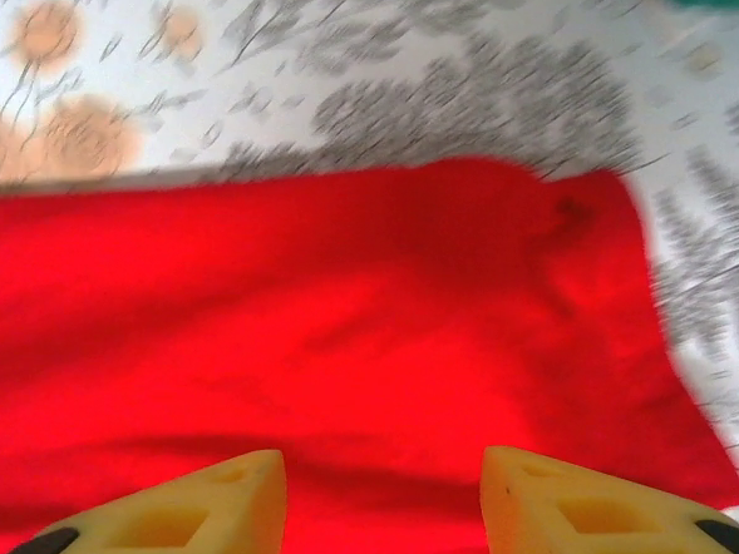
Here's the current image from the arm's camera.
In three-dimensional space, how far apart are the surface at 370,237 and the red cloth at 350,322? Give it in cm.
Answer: 2.9cm
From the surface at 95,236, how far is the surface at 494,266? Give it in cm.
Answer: 13.5cm
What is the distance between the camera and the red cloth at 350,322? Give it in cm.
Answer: 16.5cm
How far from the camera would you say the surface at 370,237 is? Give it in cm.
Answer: 16.3cm
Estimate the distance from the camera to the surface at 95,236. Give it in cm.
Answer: 16.7cm
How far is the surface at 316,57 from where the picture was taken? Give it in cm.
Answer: 16.4cm
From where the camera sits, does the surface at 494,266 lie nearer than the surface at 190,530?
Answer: no
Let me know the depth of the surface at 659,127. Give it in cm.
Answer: 16.2cm
